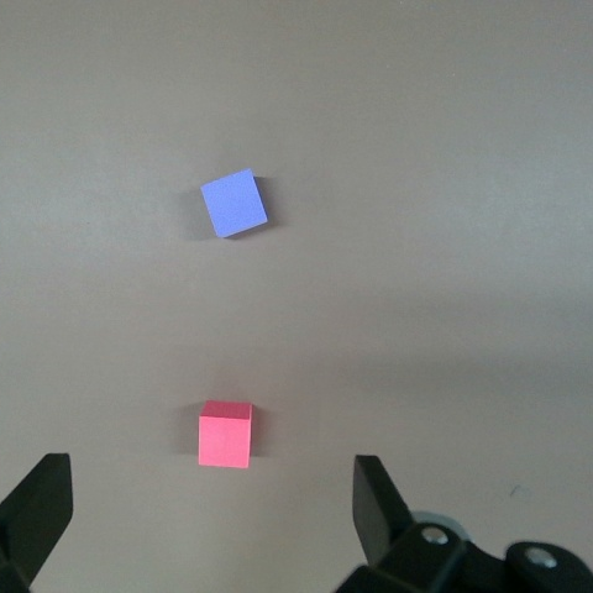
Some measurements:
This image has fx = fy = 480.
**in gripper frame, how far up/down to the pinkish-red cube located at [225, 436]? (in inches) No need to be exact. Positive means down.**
5

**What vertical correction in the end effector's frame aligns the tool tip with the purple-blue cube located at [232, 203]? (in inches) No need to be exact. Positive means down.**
-5

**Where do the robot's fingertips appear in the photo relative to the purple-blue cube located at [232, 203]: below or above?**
below

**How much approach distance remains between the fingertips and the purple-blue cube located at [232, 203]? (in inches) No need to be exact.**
15

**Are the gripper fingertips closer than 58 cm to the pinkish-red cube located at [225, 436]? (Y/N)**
Y

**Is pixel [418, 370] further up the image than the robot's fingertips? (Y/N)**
Y

